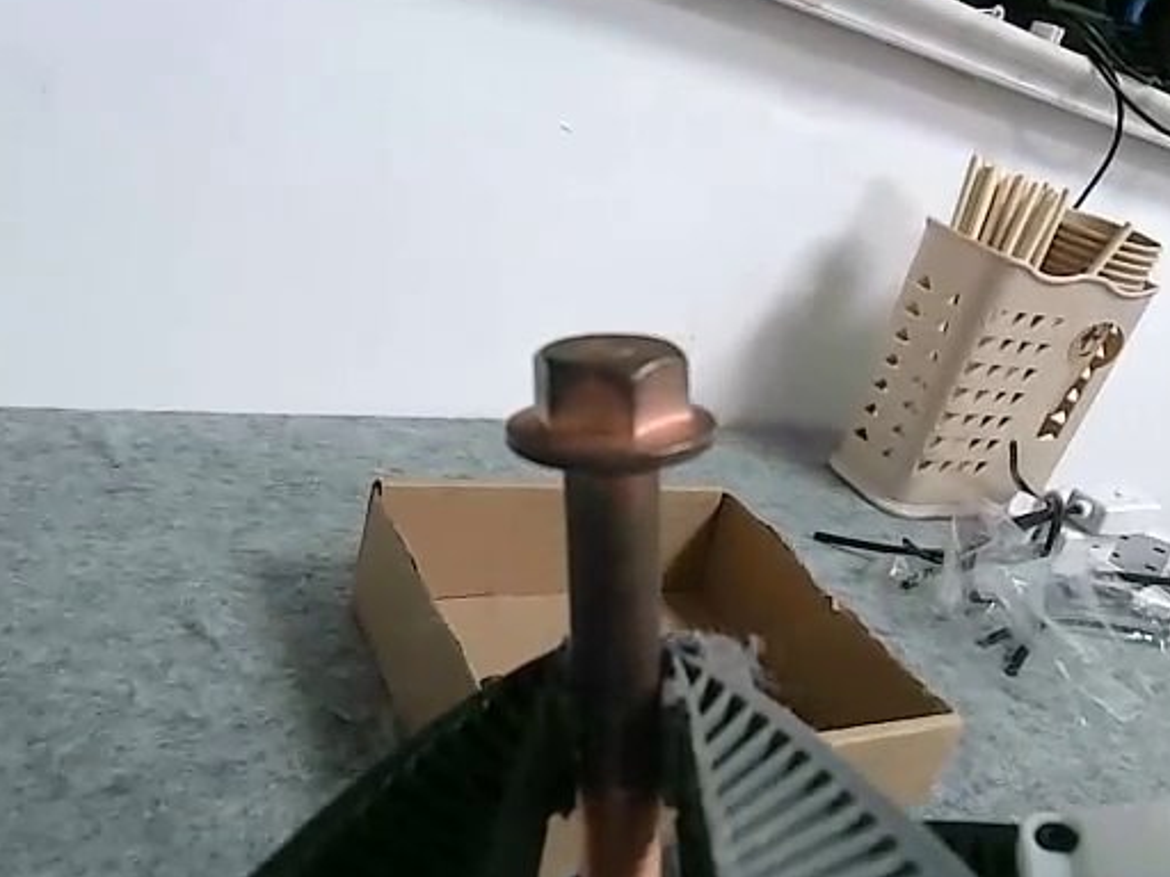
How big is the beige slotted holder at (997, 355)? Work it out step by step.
Real size ≈ 15.5 cm
Edge pixels: (936, 515), (1036, 270)
Size in pixels = √((1036 - 936)² + (515 - 270)²) = 265 px
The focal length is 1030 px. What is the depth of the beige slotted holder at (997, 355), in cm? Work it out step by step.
Distance = focal length × real size / size in pixels = 1030 × 15.5 / 265 = 60.2 cm
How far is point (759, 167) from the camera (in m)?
0.577
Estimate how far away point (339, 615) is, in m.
0.371
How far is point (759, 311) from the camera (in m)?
0.631
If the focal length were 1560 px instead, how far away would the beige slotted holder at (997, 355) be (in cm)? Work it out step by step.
Distance = focal length × real size / size in pixels = 1560 × 15.5 / 265 = 91.2 cm
